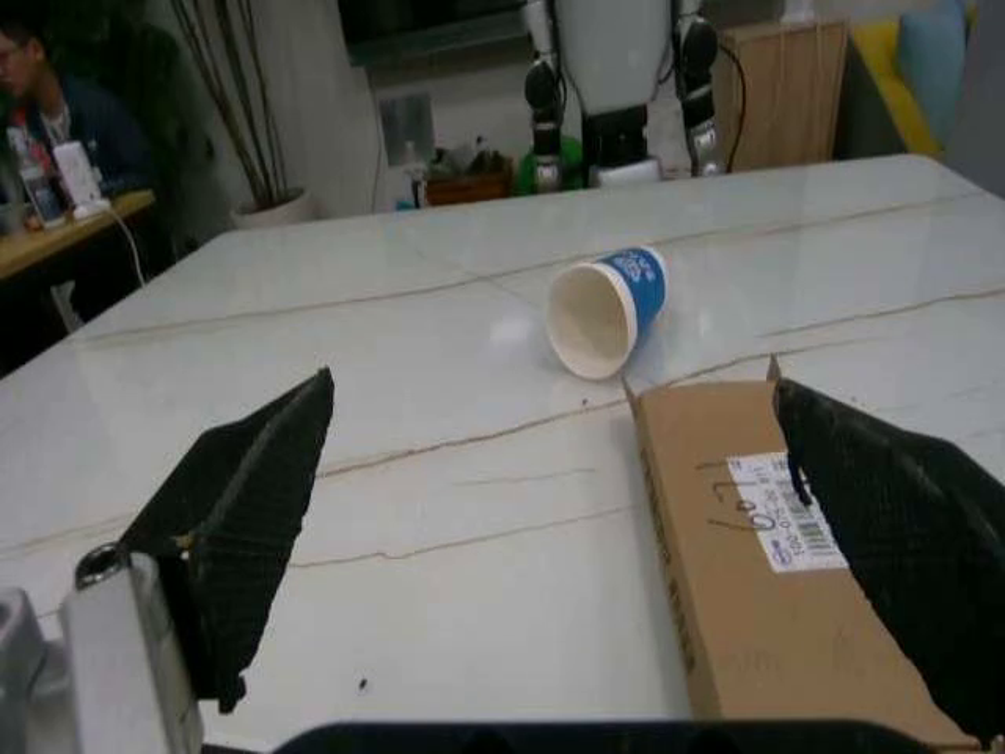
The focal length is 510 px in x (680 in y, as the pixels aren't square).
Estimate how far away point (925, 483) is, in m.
0.077
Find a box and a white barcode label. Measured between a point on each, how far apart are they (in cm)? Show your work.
Box: pixel (776, 644), depth ≈ 21.7 cm
White barcode label: pixel (793, 533), depth ≈ 25.9 cm
Offset in the image plane ≈ 4.1 cm
Depth offset = 25.9 − 21.7 = 4.2 cm
Straight-line distance = √(offset in the image plane² + depth offset²) = √(4.1² + 4.2²) = 5.9 cm
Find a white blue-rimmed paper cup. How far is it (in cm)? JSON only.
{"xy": [605, 302], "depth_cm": 44.9}
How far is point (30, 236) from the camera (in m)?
1.387
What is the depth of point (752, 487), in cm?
28.6
